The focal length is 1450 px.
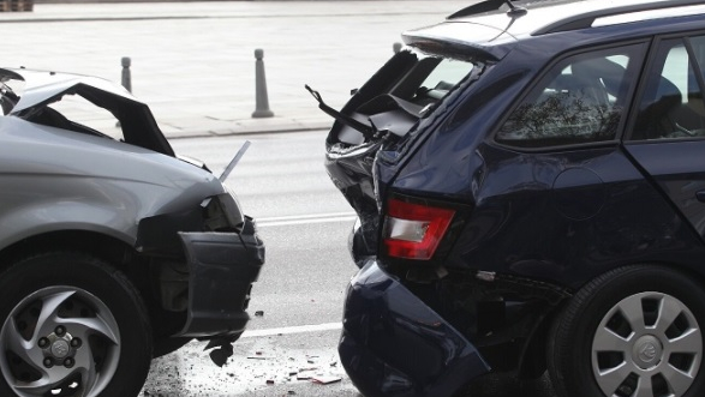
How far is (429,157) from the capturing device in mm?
5300

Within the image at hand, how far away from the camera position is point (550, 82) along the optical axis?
543cm

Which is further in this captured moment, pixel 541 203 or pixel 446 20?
pixel 446 20

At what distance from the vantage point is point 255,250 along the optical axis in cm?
585

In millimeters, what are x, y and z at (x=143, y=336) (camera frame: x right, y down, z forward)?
(-801, 529, 5569)

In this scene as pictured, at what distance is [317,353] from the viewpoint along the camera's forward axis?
6991mm

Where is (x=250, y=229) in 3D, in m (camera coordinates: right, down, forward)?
(-0.42, 0.13, 6.03)

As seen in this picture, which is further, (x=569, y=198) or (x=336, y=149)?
(x=336, y=149)

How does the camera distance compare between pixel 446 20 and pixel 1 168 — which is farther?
pixel 446 20

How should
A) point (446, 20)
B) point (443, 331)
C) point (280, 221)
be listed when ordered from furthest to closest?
1. point (280, 221)
2. point (446, 20)
3. point (443, 331)

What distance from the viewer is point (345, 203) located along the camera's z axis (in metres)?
12.2

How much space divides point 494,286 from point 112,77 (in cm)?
2029

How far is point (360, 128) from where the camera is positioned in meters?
6.08

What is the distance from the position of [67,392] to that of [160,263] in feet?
2.01

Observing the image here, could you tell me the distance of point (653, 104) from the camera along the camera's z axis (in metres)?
5.49

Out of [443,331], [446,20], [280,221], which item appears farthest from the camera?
[280,221]

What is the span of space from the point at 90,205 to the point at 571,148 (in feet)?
5.92

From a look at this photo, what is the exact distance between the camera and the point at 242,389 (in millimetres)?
6363

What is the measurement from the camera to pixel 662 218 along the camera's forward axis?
211 inches

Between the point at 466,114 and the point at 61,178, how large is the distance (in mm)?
1528

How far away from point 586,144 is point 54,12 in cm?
4620

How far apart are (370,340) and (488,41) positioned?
125 centimetres

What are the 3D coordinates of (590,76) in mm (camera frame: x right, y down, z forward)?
(896, -461, 5470)
